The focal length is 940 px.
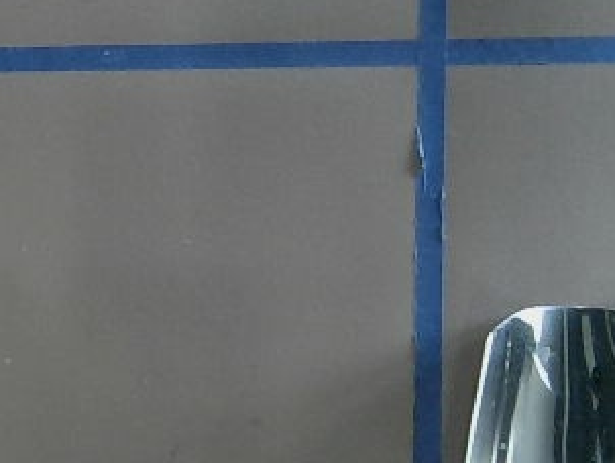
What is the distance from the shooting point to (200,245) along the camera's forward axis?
354 millimetres

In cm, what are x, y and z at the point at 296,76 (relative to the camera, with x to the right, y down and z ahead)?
(-0.5, -5.8, 36.4)

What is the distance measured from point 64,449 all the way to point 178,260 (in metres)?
0.084

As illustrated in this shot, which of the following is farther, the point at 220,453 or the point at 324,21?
the point at 324,21

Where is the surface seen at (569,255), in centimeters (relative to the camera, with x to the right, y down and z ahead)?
(9.4, 1.0, 35.4)

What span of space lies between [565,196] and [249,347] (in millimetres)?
127

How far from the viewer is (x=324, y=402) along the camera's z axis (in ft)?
1.132

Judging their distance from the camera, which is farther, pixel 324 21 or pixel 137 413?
pixel 324 21

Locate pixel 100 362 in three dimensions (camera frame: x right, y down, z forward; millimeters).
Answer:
(-78, 49, 347)

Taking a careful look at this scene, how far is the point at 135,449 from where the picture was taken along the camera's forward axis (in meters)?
0.342

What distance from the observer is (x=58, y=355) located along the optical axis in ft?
1.139

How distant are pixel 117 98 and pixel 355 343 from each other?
5.12 inches

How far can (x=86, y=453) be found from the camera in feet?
1.120

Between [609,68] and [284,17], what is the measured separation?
12.0 cm

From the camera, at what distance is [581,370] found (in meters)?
0.339

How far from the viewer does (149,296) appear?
13.81 inches

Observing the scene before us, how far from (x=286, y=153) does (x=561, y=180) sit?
100 millimetres

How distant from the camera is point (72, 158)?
14.14 inches

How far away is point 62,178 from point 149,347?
0.242ft

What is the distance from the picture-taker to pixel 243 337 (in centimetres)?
34.9
